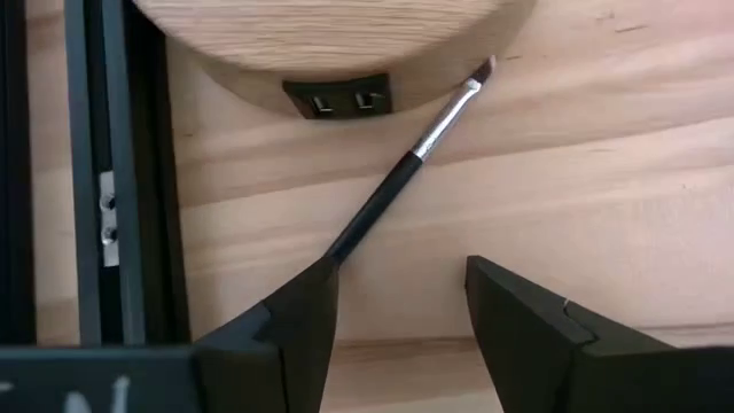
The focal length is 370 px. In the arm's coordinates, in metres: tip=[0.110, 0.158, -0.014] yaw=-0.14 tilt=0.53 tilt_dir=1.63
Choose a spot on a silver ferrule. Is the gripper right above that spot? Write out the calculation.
Silver ferrule: at (447, 118)
Where the gripper would land: (404, 274)
Gap right in the image ≈ 0.015 m
Gap up in the image ≈ 0.047 m
Image right, in the arm's axes = (cos(yaw), sin(yaw)) = (cos(-0.14), sin(-0.14)) = (0.990, -0.140)
Image up, in the arm's axes = (-sin(yaw), cos(yaw)) = (0.140, 0.990)
Move = gap right × image right + gap up × image up = 0.015 × (0.990, -0.140) + 0.047 × (0.140, 0.990) = (0.021, 0.044) m
Goal = tip + move = (0.110, 0.158) + (0.021, 0.044) = (0.131, 0.202) m
Distance to move = √(0.021² + 0.044²) = 0.049 m
Lined up (within 0.02 m)? 0.049 ≥ 0.02, so no
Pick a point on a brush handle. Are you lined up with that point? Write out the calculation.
Brush handle: at (408, 165)
Where the gripper would land: (404, 274)
Gap right in the image ≈ 0.002 m
Gap up in the image ≈ 0.033 m
Image right, in the arm's axes = (cos(yaw), sin(yaw)) = (cos(-0.14), sin(-0.14)) = (0.990, -0.140)
Image up, in the arm's axes = (-sin(yaw), cos(yaw)) = (0.140, 0.990)
Move = gap right × image right + gap up × image up = 0.002 × (0.990, -0.140) + 0.033 × (0.140, 0.990) = (0.007, 0.032) m
Goal = tip + move = (0.110, 0.158) + (0.007, 0.032) = (0.117, 0.190) m
Distance to move = √(0.007² + 0.032²) = 0.033 m
Lined up (within 0.02 m)? 0.033 ≥ 0.02, so no
